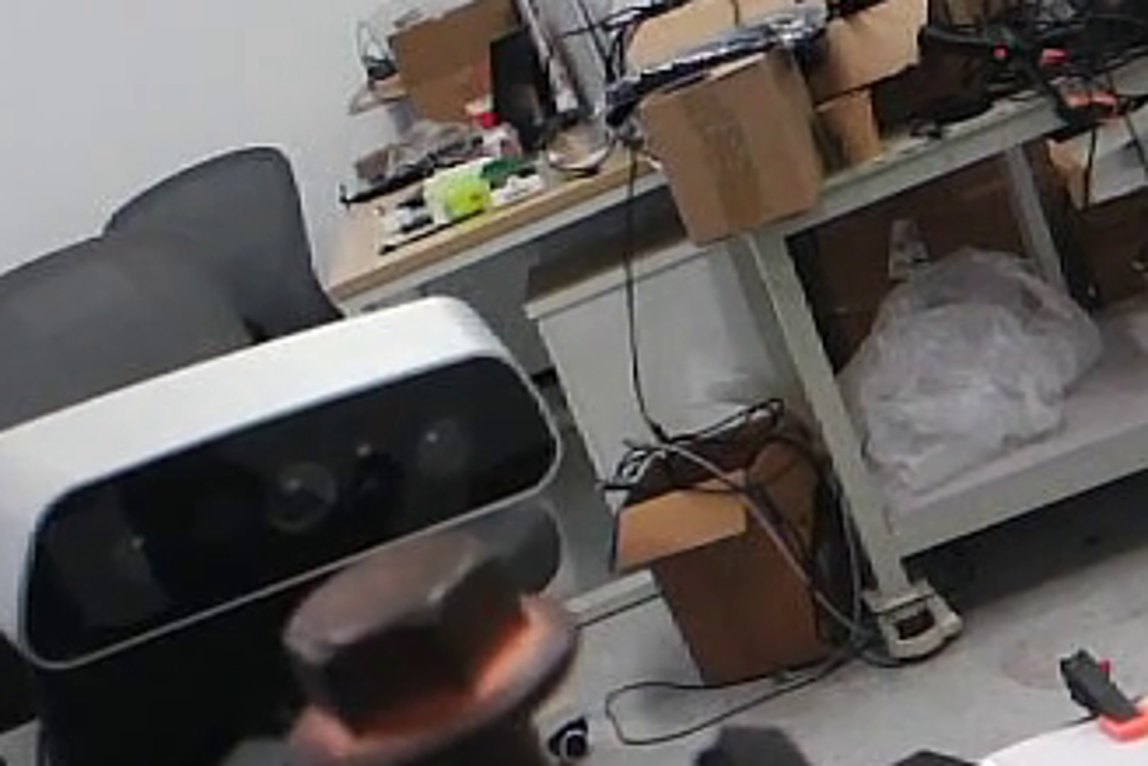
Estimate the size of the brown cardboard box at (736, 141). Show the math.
Real span ~ 19.6 cm
Opposite edges: (711, 76), (768, 223)
Apparent span = sqrt((768 - 711)**2 + (223 - 76)**2) = 158 px
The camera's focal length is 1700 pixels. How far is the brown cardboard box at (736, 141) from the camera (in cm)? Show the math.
Distance = focal length * real span / apparent span = 1700 * 19.6 / 158 = 210.9 cm
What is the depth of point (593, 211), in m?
2.700
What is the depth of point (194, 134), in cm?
367.7
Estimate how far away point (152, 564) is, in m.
0.178
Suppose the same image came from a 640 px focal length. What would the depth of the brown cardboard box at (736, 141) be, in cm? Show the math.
Distance = focal length * real span / apparent span = 640 * 19.6 / 158 = 79.4 cm
